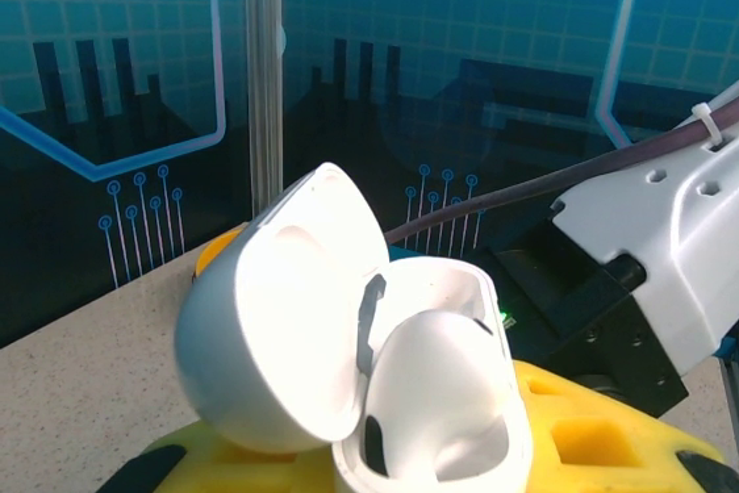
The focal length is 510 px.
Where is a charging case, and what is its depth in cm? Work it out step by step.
Position in the image: (267, 330)
Opposite edges: (219, 257), (528, 480)
Span in the image = √((528 - 219)² + (480 - 257)²) = 381 px
Real span ≈ 4.1 cm
Depth = focal length × real span / span in the image = 510 × 4.1 / 381 = 5.5 cm
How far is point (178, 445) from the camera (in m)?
0.07
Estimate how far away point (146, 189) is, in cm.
65.7
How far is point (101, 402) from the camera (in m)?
0.47
